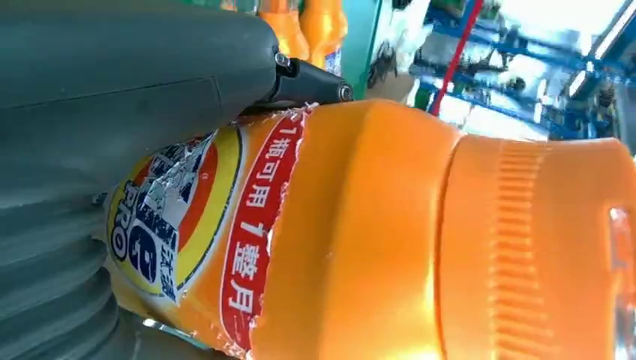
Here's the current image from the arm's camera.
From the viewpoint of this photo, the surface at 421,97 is 108.2 inches away.
